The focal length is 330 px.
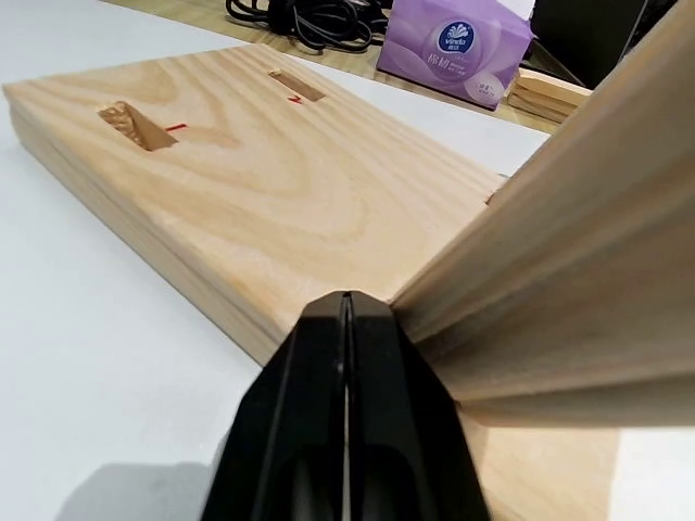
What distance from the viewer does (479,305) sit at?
71mm

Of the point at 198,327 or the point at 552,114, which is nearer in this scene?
the point at 198,327

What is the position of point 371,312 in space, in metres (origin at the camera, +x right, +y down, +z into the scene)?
(0.006, 0.008, 0.082)

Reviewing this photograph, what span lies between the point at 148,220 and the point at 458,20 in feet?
0.999

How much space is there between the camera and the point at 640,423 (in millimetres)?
65

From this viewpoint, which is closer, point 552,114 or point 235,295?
point 235,295

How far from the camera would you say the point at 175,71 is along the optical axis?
17.1cm

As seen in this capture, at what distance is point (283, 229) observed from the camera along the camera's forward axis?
118 millimetres

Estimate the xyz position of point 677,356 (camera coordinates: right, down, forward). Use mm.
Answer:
(50, 12, 49)

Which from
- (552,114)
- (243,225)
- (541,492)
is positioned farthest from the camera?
(552,114)

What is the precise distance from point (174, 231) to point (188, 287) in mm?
19

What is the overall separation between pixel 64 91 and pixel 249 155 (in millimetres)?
85

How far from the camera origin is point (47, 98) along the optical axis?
0.441ft

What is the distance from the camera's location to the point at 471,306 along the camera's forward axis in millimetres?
72

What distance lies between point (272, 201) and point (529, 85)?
12.85 inches

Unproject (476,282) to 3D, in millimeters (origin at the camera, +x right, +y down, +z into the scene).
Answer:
(27, 1, 69)

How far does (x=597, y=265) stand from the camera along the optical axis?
0.166 ft

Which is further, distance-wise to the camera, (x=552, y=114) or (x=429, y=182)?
(x=552, y=114)

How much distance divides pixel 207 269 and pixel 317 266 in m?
0.035

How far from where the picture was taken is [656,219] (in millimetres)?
44

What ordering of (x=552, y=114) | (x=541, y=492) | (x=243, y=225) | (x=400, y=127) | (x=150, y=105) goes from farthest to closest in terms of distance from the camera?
1. (x=552, y=114)
2. (x=400, y=127)
3. (x=150, y=105)
4. (x=243, y=225)
5. (x=541, y=492)

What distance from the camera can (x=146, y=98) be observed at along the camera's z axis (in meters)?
0.149

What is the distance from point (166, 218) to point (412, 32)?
29.2cm
